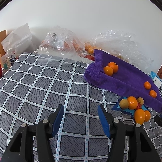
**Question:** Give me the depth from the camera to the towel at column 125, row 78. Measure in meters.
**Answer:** 0.26 meters.

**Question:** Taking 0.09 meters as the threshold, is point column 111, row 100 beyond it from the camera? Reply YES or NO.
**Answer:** YES.

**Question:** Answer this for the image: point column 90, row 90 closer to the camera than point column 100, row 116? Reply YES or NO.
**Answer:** NO.

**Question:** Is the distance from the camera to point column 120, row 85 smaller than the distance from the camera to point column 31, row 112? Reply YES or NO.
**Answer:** NO.

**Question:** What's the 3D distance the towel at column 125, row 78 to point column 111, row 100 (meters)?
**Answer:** 0.14 meters.

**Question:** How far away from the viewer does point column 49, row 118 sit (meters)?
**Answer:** 0.07 meters.

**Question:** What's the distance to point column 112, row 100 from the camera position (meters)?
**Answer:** 0.17 meters.

